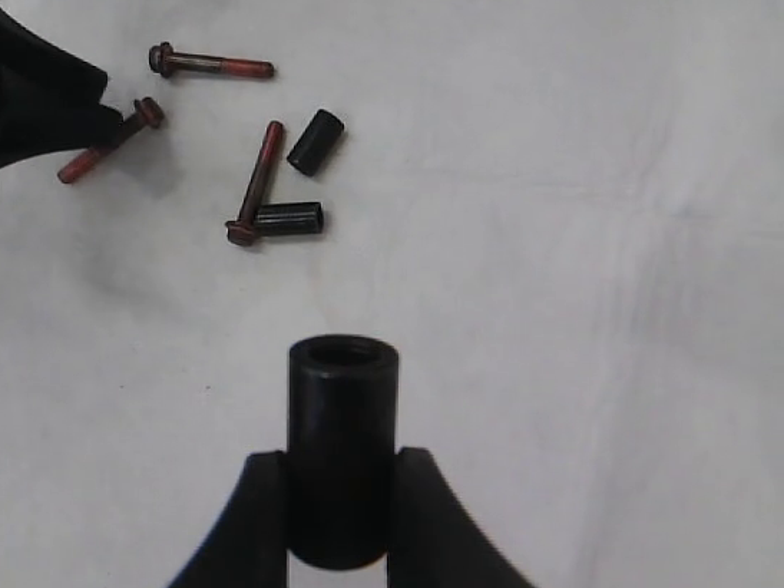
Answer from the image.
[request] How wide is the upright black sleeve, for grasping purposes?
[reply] 0.018 m
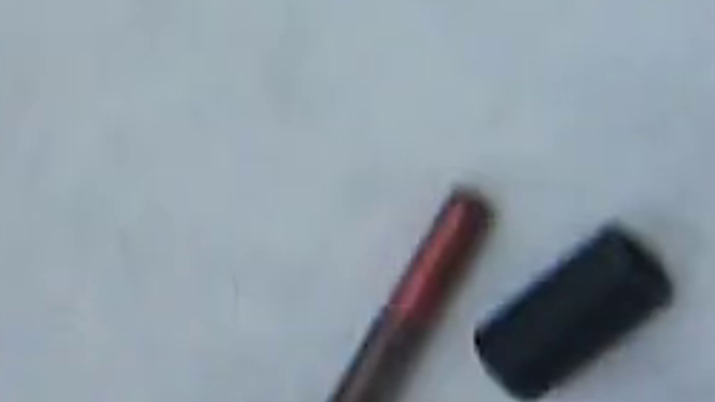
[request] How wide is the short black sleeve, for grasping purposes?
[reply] 0.018 m
